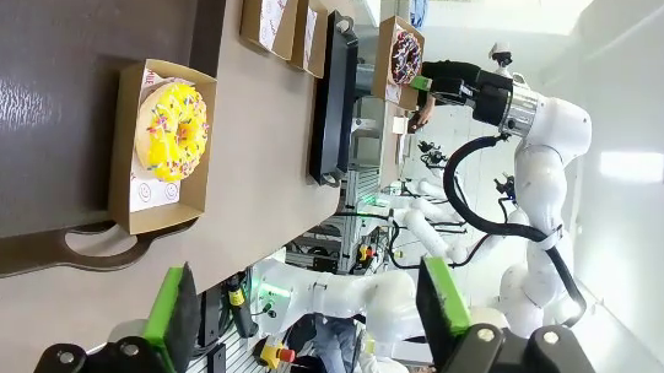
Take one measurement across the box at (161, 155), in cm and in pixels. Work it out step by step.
Actual size ≈ 15.0 cm
Opposite edges: (154, 229), (170, 63)
Size in the image = √((170 − 154)² + (229 − 63)²) = 167 px
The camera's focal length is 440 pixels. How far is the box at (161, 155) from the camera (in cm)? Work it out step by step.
Distance from the camera = focal length × actual size / size in the image = 440 × 15.0 / 167 = 39.5 cm
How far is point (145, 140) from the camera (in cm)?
36.1
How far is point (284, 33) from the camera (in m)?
0.693
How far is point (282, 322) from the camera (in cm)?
109.6
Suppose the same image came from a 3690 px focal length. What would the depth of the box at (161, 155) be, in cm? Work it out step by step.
Distance from the camera = focal length × actual size / size in the image = 3690 × 15.0 / 167 = 331.4 cm
